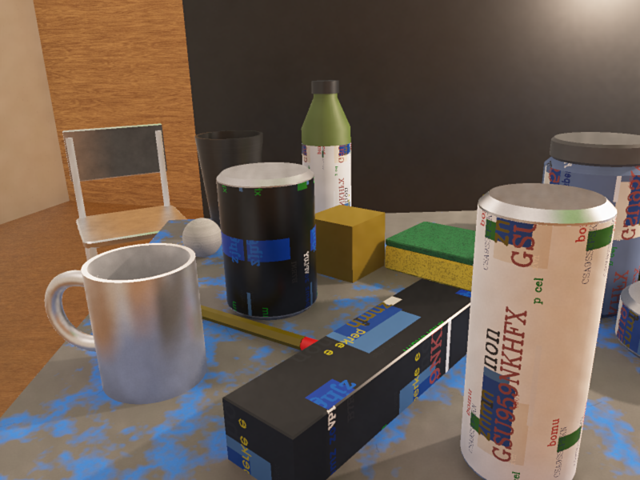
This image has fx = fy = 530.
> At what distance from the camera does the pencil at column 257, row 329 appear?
38.2 cm
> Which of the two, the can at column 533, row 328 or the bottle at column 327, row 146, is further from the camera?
The bottle
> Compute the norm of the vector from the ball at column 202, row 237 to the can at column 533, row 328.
37.2 cm
